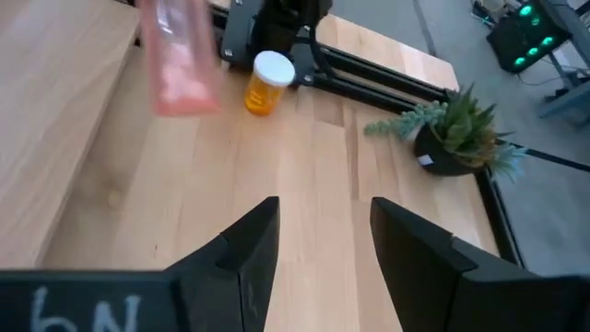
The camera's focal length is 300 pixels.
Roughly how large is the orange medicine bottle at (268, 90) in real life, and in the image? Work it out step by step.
Actual span ≈ 7.5 cm
Edge pixels: (262, 114), (278, 53)
Span in pixels = √((278 - 262)² + (114 - 53)²) = 63 px
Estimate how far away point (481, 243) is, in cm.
41.6
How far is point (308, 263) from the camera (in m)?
0.305
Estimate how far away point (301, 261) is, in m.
0.303
